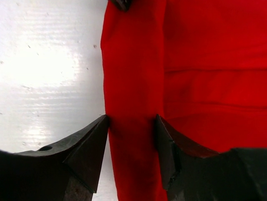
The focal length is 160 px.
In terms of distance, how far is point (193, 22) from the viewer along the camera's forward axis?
0.157 meters

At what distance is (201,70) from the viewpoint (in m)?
0.163

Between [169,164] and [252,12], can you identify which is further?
[252,12]

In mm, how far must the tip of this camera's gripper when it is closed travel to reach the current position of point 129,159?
34

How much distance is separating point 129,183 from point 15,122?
12.4 centimetres

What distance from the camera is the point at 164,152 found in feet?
0.333

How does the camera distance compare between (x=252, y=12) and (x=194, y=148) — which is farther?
(x=252, y=12)

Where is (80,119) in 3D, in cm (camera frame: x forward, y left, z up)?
(16.4, 5.7, -1.9)

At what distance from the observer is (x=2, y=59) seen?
151 millimetres

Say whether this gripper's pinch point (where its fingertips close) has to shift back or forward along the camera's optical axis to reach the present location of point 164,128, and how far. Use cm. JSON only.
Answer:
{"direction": "back", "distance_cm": 3.9}

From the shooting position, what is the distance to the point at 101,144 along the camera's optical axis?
126 millimetres

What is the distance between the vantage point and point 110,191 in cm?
17.3

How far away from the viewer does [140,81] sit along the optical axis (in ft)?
0.455

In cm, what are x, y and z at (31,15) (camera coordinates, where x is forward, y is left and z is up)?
(15.0, 9.7, 7.8)

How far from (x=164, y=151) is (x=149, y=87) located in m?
0.059

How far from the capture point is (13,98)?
15.5 centimetres

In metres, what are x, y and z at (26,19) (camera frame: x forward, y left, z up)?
(0.150, 0.102, 0.074)

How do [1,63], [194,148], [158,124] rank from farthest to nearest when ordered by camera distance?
[1,63] > [158,124] > [194,148]

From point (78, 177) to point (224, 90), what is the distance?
157mm

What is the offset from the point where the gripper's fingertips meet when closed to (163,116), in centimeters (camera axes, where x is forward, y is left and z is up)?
(0.9, -3.1, 0.3)

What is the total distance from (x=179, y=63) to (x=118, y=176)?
12.1 cm

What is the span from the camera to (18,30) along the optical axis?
0.493ft

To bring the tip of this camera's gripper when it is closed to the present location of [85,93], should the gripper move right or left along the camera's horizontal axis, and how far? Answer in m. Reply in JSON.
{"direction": "left", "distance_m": 0.046}

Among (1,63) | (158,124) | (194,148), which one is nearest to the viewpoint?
(194,148)

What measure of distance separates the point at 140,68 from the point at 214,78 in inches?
3.22

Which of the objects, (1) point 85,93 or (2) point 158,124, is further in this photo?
(1) point 85,93

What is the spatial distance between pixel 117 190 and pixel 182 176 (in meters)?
0.114
